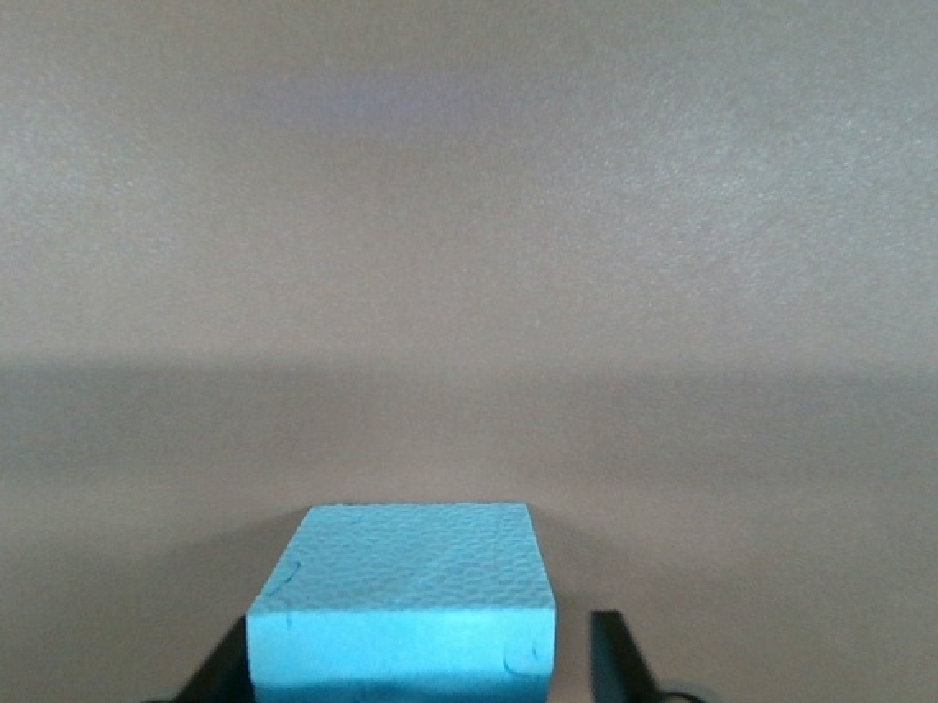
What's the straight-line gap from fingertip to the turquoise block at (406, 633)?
Around 2.0 inches, I'd say.
